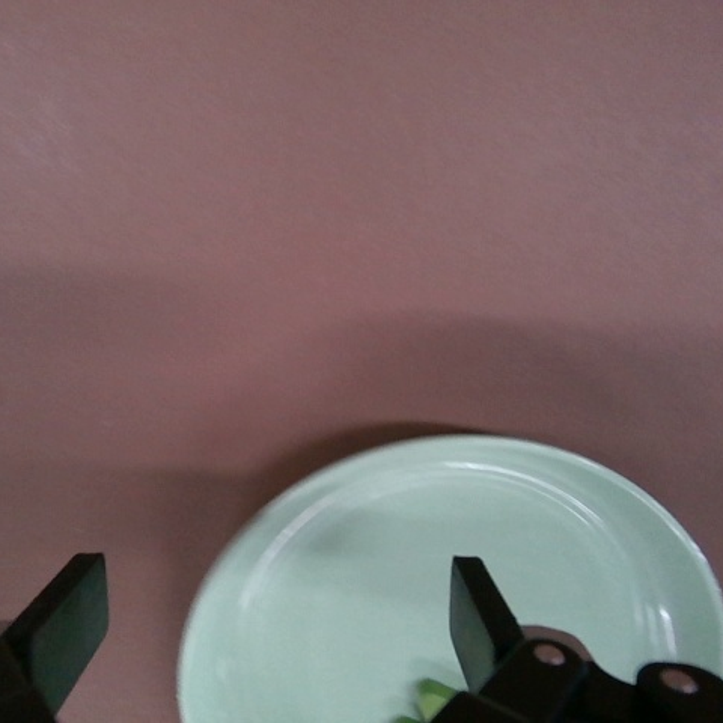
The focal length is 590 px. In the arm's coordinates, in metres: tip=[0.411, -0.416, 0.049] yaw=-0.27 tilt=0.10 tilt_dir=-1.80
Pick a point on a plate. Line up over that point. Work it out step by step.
Plate: pixel (318, 621)
Going straight down, the gripper lands at: (285, 525)
Error right in the image ≈ 0.010 m
Error up in the image ≈ -0.048 m
Image right, in the arm's axes = (cos(yaw), sin(yaw)) = (cos(-0.27), sin(-0.27)) = (0.964, -0.267)
Image up, in the arm's axes = (-sin(yaw), cos(yaw)) = (0.267, 0.964)
Move = error right × image right + error up × image up = 0.010 × (0.964, -0.267) + (-0.048) × (0.267, 0.964) = (-0.003, -0.049) m
Goal = tip + move = (0.411, -0.416) + (-0.003, -0.049) = (0.408, -0.465) m
Distance to move = √((-0.003)² + (-0.049)²) = 0.049 m
Lined up before the move (within 0.02 m)? 0.049 ≥ 0.02, so no
